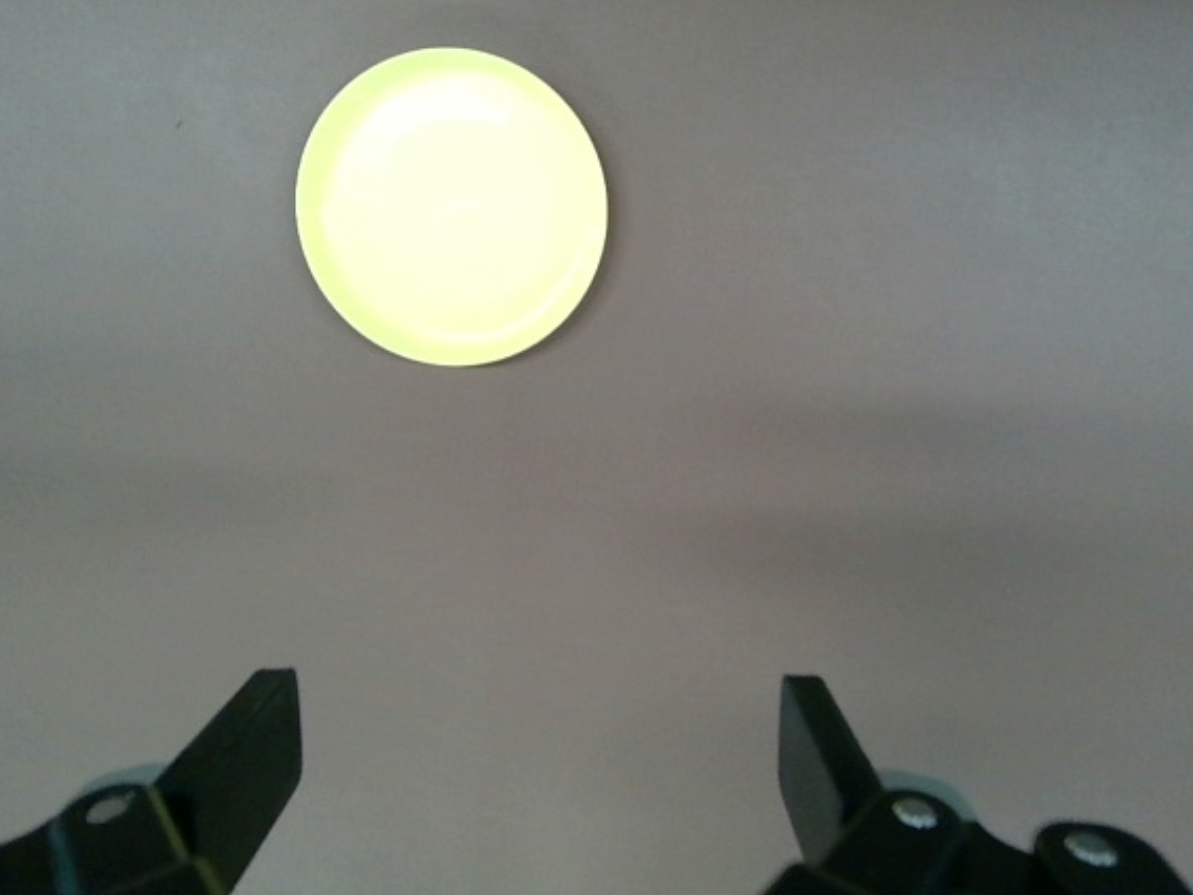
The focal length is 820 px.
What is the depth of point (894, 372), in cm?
52.3
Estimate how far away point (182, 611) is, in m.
0.553
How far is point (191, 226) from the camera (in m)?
0.506
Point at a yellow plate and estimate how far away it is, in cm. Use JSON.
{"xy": [450, 178], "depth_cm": 49.4}
